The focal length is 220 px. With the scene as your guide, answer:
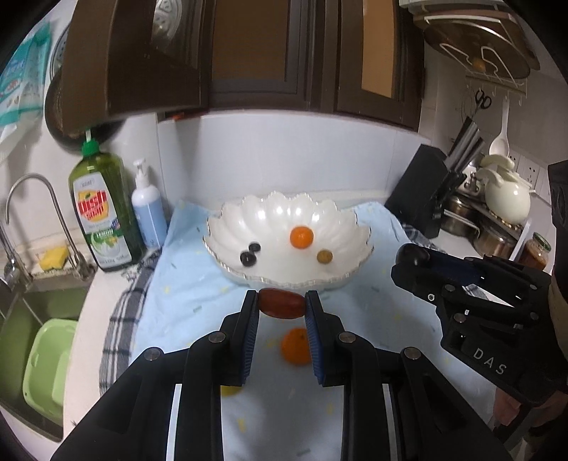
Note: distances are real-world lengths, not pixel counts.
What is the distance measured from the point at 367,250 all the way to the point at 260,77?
19.85 inches

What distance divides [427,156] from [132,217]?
647 millimetres

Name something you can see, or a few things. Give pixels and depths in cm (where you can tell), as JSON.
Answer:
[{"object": "oblong red fruit", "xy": [280, 307], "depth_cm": 11.4}, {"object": "sink", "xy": [32, 319]}, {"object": "black knife block", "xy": [419, 198], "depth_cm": 46.1}, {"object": "white bowl", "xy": [359, 244], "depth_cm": 36.2}, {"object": "small orange fruit", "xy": [301, 237], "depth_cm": 40.3}, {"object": "green bottle", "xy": [102, 216], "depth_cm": 27.6}]

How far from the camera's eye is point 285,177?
0.483 metres

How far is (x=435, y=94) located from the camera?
0.460 meters

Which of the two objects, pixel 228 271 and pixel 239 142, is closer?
pixel 228 271

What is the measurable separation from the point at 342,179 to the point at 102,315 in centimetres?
60.1

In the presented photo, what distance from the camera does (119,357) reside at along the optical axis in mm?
200

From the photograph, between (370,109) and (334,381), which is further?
(370,109)

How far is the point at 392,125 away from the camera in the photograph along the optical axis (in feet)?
1.814

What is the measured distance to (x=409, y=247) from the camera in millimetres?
140

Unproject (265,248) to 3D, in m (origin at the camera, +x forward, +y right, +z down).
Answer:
(0.411, -0.030, 0.014)

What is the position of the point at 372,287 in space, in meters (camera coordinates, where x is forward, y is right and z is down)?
(0.340, 0.153, 0.079)

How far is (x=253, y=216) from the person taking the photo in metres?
0.456

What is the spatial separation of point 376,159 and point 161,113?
1.776 ft

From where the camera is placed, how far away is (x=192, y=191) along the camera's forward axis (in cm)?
42.9

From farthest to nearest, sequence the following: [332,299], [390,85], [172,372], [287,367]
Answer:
[390,85], [332,299], [287,367], [172,372]

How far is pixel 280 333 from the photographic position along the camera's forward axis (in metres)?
0.269
